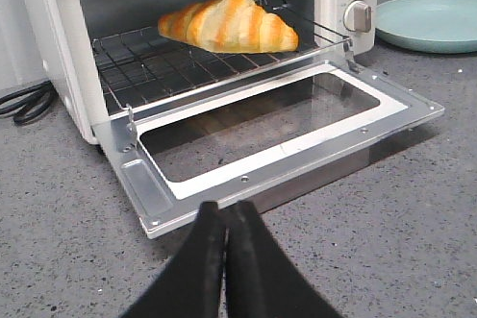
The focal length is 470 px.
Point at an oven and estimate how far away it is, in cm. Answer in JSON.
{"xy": [194, 125], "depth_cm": 51.1}
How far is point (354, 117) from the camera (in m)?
0.434
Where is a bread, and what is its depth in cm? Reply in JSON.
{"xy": [227, 24], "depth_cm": 46.6}
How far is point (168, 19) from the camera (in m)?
0.511
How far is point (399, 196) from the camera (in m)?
0.383
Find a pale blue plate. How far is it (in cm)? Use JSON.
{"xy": [421, 23], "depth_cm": 70.1}
